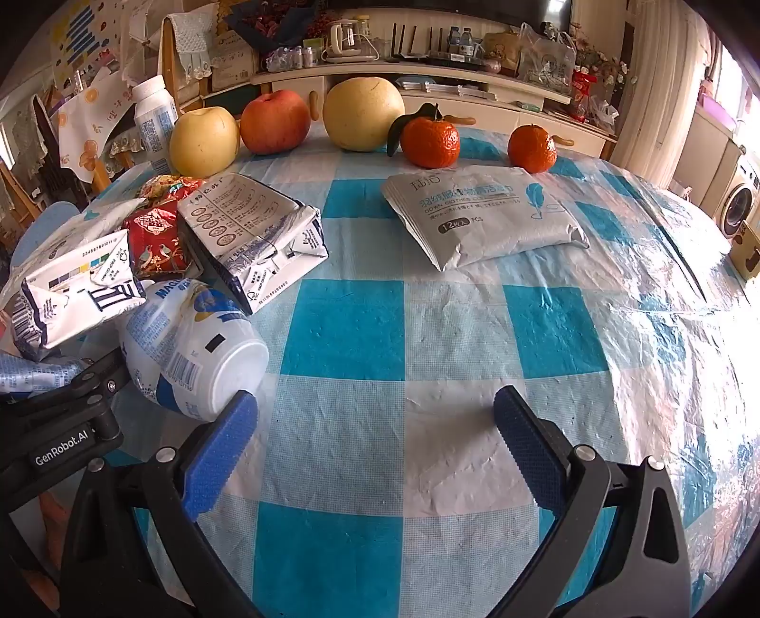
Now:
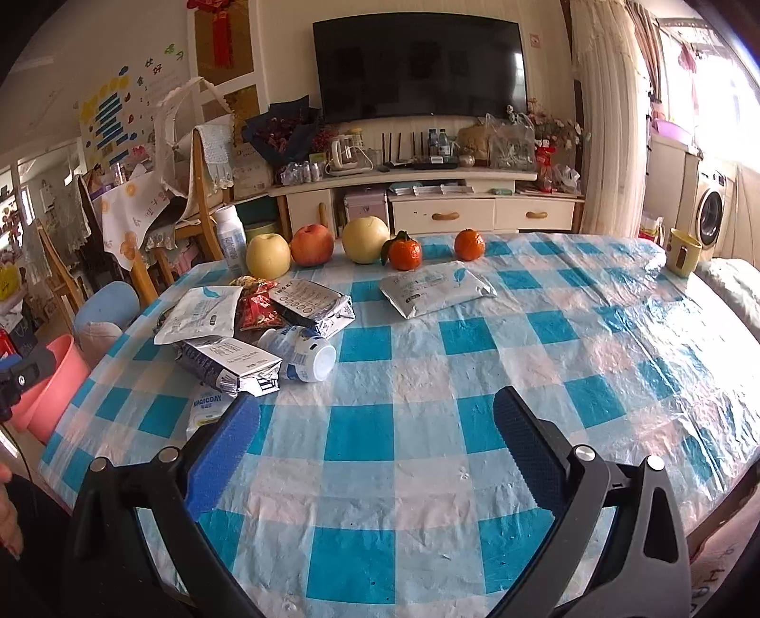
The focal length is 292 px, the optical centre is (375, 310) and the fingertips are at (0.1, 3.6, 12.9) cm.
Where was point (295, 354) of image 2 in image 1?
[174, 354]
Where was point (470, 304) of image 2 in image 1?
[552, 254]
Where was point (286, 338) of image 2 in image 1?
[164, 307]
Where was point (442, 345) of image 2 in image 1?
[515, 350]
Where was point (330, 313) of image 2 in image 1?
[269, 249]
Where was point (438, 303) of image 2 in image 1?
[506, 244]
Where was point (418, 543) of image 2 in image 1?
out of view
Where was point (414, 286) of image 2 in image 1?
[456, 200]
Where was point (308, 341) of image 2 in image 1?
[207, 325]
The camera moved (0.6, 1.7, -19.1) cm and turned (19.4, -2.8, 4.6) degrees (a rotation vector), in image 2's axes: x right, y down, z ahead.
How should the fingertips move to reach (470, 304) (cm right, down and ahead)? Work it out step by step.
Match in image 1: (552, 254)
Lens distortion: too large to triangulate
Depth: about 35.9 cm
Right of the camera: about 12.1 cm
Down from the camera: about -0.8 cm
Offset = (right, down, depth) - fingertips = (12.1, -0.8, 35.9) - (0.1, 3.6, 12.9) = (12.0, -4.4, 23.0) cm
Between the fingers? no
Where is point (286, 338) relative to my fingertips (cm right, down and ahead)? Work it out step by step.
Match in image 1: (164, 307)
Lens distortion: too large to triangulate
Depth: about 29.4 cm
Right of the camera: about -9.3 cm
Down from the camera: about 3.0 cm
Offset = (right, down, depth) - fingertips = (-9.3, 3.0, 29.4) - (0.1, 3.6, 12.9) = (-9.4, -0.6, 16.5) cm
Between the fingers? no
